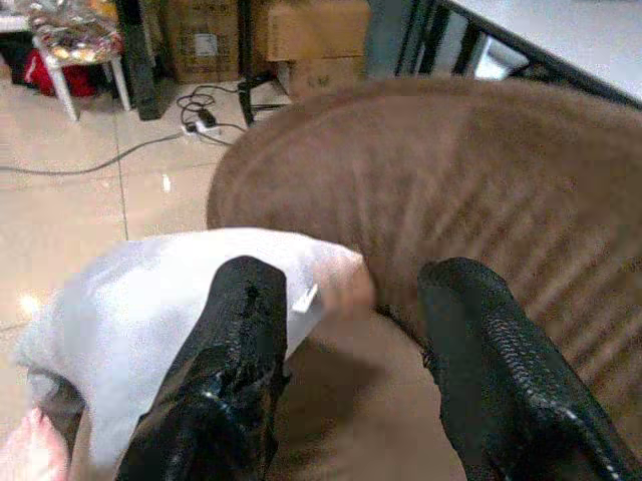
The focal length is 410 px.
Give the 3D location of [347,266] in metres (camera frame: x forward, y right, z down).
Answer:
(0.426, 0.027, 0.030)

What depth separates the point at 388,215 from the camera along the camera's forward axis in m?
0.58

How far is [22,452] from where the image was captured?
1.677ft

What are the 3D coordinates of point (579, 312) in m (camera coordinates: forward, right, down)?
(0.448, 0.284, 0.082)

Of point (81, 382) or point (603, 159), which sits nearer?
point (81, 382)

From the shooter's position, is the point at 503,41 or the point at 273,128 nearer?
the point at 273,128

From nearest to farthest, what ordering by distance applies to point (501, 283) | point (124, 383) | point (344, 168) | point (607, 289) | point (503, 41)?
point (501, 283)
point (124, 383)
point (607, 289)
point (344, 168)
point (503, 41)

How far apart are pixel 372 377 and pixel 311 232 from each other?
224 millimetres

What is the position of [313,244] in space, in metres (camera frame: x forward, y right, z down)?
(0.419, -0.009, 0.007)

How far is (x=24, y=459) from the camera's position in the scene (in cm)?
50.7

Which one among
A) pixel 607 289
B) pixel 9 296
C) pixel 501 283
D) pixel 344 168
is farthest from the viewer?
pixel 9 296

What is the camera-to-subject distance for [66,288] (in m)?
0.37

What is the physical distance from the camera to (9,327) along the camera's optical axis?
0.99 m

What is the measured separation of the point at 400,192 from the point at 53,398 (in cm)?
54.5

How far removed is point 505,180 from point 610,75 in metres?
0.28

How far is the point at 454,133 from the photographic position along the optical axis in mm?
534

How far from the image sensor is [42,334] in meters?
0.41

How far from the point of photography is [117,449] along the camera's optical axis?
0.25 m

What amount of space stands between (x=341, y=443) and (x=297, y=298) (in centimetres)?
23.4

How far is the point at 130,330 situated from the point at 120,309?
2.6 cm

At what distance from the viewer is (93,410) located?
0.890 feet

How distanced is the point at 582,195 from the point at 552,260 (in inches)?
3.11
